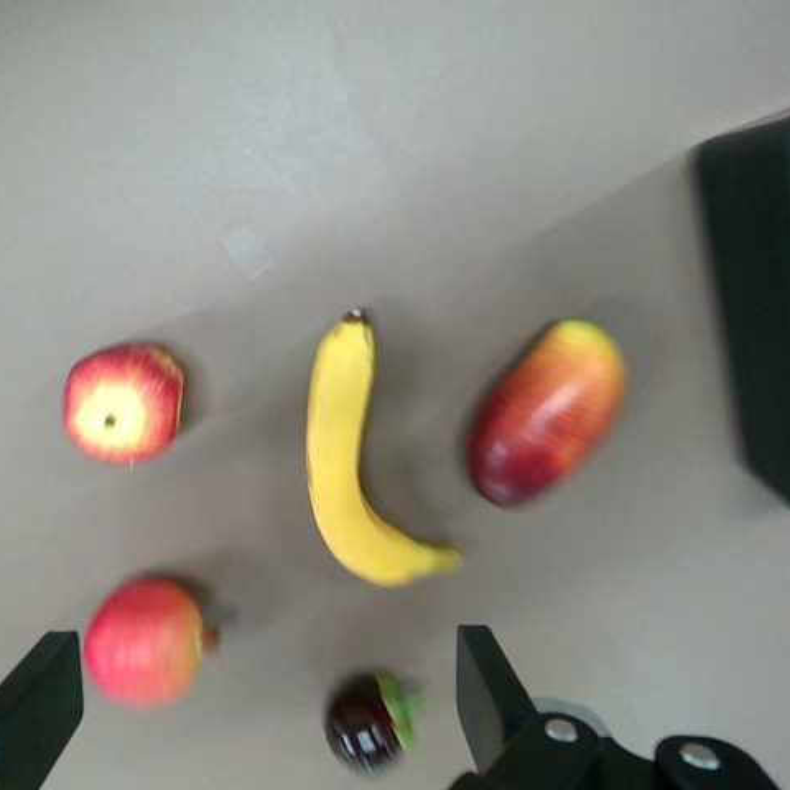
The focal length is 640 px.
Operator: How big a vertical shift, in the end effector's frame, aims the gripper at the apple at x=122, y=395? Use cm. Return JSON. Positive means up.
Robot: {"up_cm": 4.9}
Operator: in gripper frame, up/down to the red-yellow oval fruit at x=550, y=407? Use cm. Return JSON. Use signs: + is up.
Robot: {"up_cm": 4.2}
Operator: The apple at x=122, y=395 is to the right of the end effector, true? Return JSON.
Robot: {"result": false}
Operator: how far ahead along the gripper direction is the apple at x=122, y=395
Use cm. Return JSON.
Robot: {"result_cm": 18.7}
Operator: Would a 50 centimeters advance of the TCP along its approach vector fall short of the yellow banana? Return JSON.
Robot: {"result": false}
Operator: For alignment with the fruit group at x=148, y=637, what lateral step should the arm take? Use cm. Return JSON. Use signs: + is right.
Robot: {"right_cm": -9.2}
